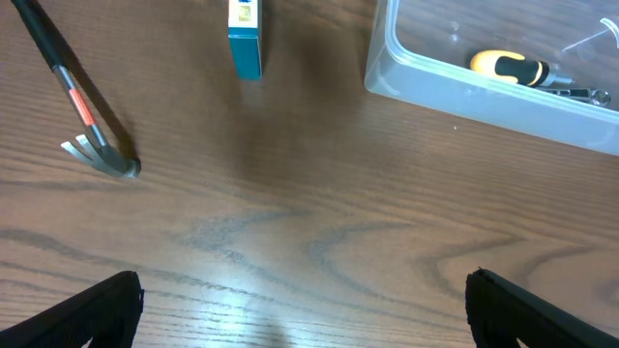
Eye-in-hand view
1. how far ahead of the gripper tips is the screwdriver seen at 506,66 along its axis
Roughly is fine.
Still 0.24 m.
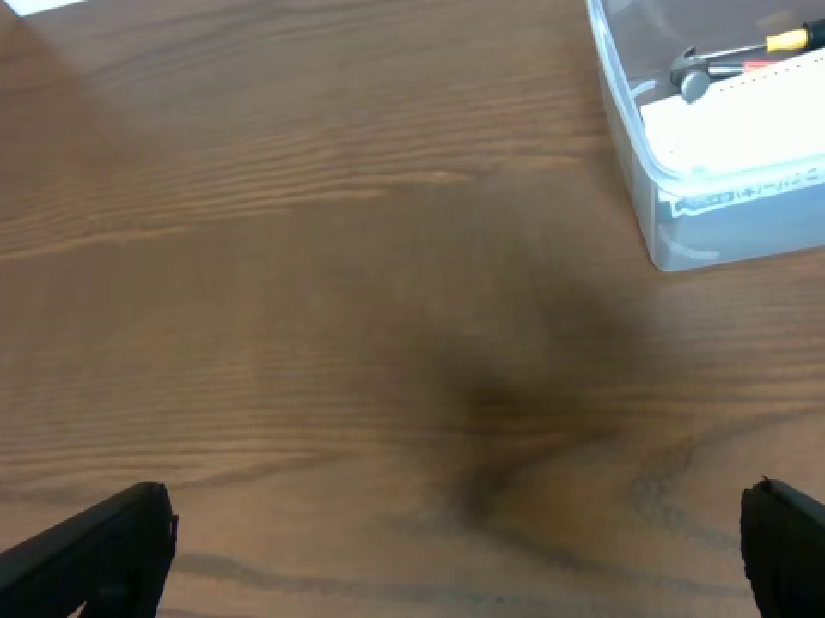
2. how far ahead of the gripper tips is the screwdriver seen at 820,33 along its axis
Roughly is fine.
Still 0.33 m.
